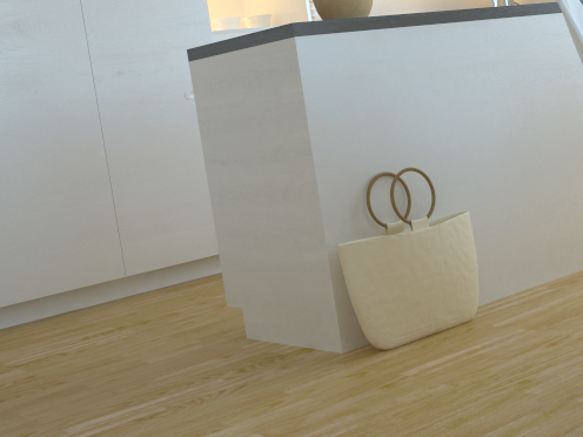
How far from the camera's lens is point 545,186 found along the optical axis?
3499 millimetres

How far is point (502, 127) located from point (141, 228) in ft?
6.15

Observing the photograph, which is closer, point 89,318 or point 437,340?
point 437,340

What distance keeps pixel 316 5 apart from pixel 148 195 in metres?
1.72

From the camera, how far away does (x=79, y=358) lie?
3550mm

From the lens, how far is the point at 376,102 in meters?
3.08

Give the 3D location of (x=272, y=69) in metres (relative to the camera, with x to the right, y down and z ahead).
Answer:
(-0.06, -0.43, 3.03)

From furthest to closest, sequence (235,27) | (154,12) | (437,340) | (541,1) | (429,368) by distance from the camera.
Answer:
(541,1) → (235,27) → (154,12) → (437,340) → (429,368)

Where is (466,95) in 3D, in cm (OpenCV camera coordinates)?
(56, -39, 328)

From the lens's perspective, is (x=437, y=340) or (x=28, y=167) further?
(x=28, y=167)

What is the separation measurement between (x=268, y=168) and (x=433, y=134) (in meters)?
0.52

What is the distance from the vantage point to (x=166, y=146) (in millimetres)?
4707

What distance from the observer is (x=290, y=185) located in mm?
3059

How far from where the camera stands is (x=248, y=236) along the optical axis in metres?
3.30

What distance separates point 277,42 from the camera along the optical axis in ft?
9.78

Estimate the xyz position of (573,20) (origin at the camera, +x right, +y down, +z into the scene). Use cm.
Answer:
(60, -42, 214)

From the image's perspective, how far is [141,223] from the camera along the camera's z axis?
4643 millimetres

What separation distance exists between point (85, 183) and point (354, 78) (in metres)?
1.82

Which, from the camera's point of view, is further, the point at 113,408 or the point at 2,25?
the point at 2,25

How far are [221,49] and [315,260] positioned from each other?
2.40 feet

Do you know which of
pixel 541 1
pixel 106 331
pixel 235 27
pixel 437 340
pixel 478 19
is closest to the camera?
pixel 437 340

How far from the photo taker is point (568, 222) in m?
3.56

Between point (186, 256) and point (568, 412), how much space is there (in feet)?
9.27
